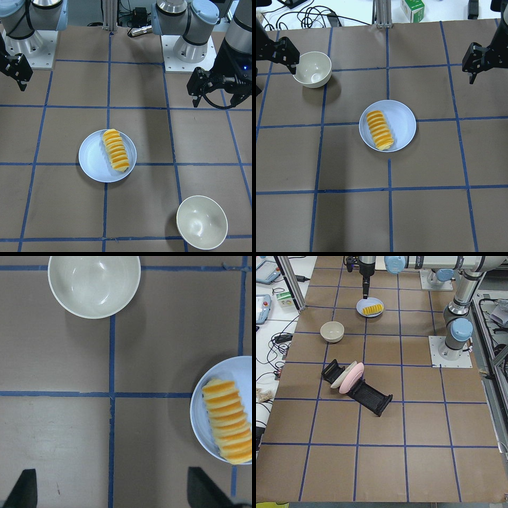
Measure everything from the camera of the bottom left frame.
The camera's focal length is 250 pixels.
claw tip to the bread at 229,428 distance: 0.36 metres
